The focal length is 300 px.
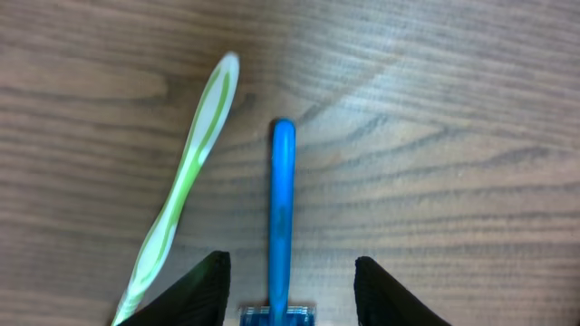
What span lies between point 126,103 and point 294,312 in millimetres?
137

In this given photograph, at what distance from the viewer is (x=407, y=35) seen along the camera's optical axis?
0.130 m

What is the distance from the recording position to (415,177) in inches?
5.78

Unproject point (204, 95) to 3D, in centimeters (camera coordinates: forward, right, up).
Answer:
(12.6, -3.7, 3.0)

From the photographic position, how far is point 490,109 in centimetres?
14.0

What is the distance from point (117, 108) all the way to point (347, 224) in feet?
0.404

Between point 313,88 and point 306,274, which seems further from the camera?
point 306,274

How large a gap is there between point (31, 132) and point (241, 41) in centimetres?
10.5

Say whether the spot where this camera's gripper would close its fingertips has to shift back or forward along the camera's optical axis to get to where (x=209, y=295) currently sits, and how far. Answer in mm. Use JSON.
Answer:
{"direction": "back", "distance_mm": 20}

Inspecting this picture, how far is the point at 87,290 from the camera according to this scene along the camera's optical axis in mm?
155

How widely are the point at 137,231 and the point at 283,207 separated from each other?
75 mm

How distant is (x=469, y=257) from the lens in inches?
6.30

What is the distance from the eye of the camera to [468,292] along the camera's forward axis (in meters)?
0.166

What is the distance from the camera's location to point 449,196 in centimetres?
15.0

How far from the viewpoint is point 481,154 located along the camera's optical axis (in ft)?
0.477

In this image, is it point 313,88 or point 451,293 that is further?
point 451,293

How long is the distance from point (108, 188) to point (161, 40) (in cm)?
7.5

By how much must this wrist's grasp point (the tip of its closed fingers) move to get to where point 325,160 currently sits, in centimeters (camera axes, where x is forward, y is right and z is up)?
(4.7, 1.8, 3.5)

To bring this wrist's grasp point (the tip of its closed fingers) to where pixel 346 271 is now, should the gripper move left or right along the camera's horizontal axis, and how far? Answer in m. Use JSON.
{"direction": "right", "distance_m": 0.031}

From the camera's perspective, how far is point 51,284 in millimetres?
153

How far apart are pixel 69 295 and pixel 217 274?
129 millimetres

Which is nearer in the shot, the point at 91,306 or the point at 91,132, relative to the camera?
the point at 91,132

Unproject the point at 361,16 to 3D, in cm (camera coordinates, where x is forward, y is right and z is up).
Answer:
(12.7, 3.1, 6.4)

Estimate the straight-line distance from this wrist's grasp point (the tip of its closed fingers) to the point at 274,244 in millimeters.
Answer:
55

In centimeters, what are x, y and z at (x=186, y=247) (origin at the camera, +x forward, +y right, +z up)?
(15.1, -5.4, -4.3)
